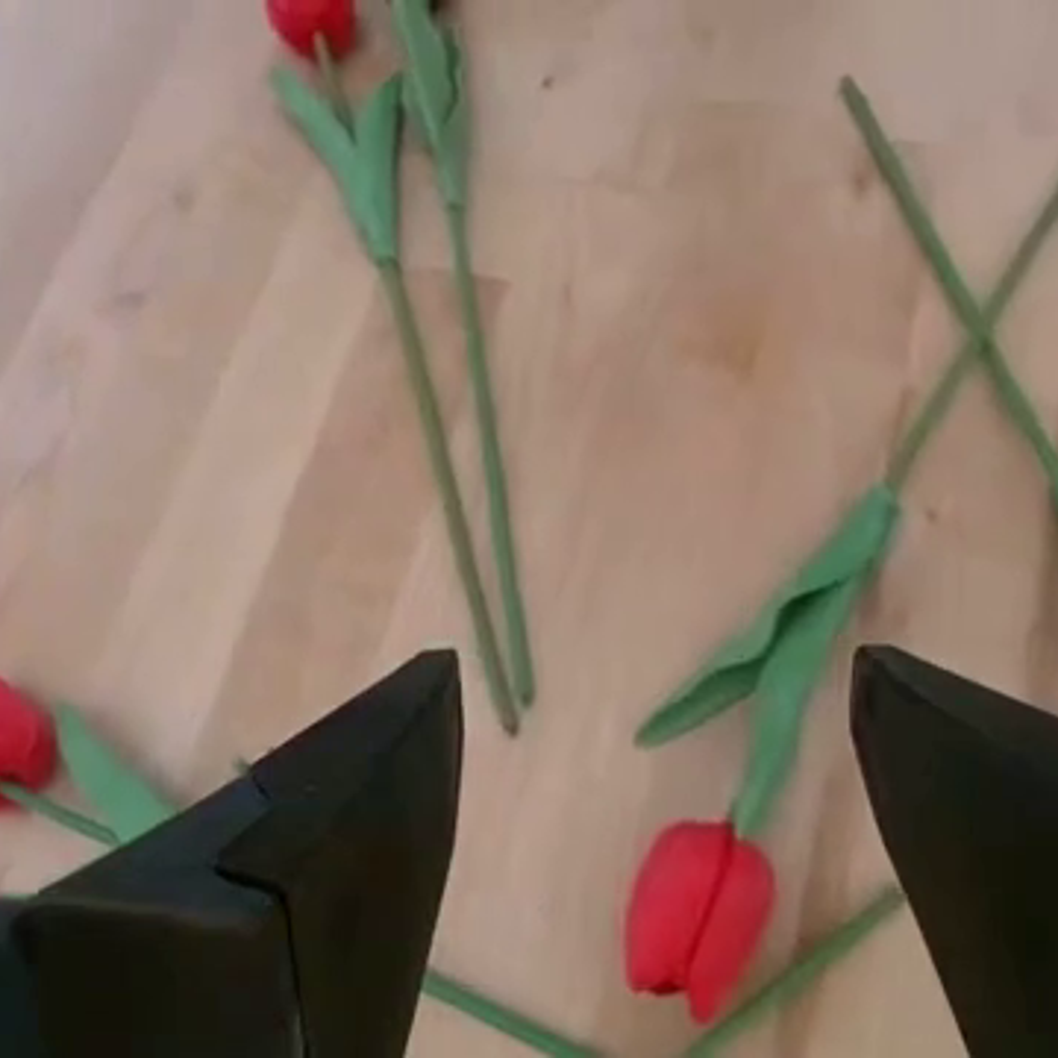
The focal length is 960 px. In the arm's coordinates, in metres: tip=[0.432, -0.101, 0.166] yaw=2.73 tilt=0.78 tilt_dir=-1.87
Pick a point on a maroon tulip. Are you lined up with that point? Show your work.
Maroon tulip: pixel (703, 886)
Going straight down, the gripper lands at: (670, 846)
Error right in the picture ≈ 0.008 m
Error up in the picture ≈ -0.010 m
Picture right, in the arm's axes = (cos(yaw), sin(yaw)) = (cos(2.73), sin(2.73)) = (-0.916, 0.400)
Picture up, in the arm's axes = (-sin(yaw), cos(yaw)) = (-0.400, -0.916)
Move = error right × picture right + error up × picture up = 0.008 × (-0.916, 0.400) + (-0.010) × (-0.400, -0.916) = (-0.003, 0.012) m
New position = tip + move = (0.432, -0.101) + (-0.003, 0.012) = (0.429, -0.089) m
Length of the move = √((-0.003)² + 0.012²) = 0.012 m
Lined up (within 0.02 m)? 0.012 < 0.02, so yes
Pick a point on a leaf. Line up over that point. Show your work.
Leaf: pixel (853, 548)
Going straight down, the gripper lands at: (670, 846)
Error right in the picture ≈ 0.056 m
Error up in the picture ≈ 0.082 m
Picture right, in the arm's axes = (cos(yaw), sin(yaw)) = (cos(2.73), sin(2.73)) = (-0.916, 0.400)
Picture up, in the arm's axes = (-sin(yaw), cos(yaw)) = (-0.400, -0.916)
Move = error right × picture right + error up × picture up = 0.056 × (-0.916, 0.400) + 0.082 × (-0.400, -0.916) = (-0.084, -0.053) m
New position = tip + move = (0.432, -0.101) + (-0.084, -0.053) = (0.348, -0.154) m
Length of the move = √((-0.084)² + (-0.053)²) = 0.099 m
Lined up before the move (within 0.02 m)? 0.099 ≥ 0.02, so no
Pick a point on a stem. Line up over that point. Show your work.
Stem: pixel (389, 265)
Going straight down, the gripper lands at: (670, 846)
Error right in the picture ≈ -0.095 m
Error up in the picture ≈ 0.210 m
Picture right, in the arm's axes = (cos(yaw), sin(yaw)) = (cos(2.73), sin(2.73)) = (-0.916, 0.400)
Picture up, in the arm's axes = (-sin(yaw), cos(yaw)) = (-0.400, -0.916)
Move = error right × picture right + error up × picture up = -0.095 × (-0.916, 0.400) + 0.210 × (-0.400, -0.916) = (0.003, -0.230) m
New position = tip + move = (0.432, -0.101) + (0.003, -0.230) = (0.435, -0.331) m
Length of the move = √(0.003² + (-0.230)²) = 0.230 m
Lined up before the move (within 0.02 m)? 0.230 ≥ 0.02, so no
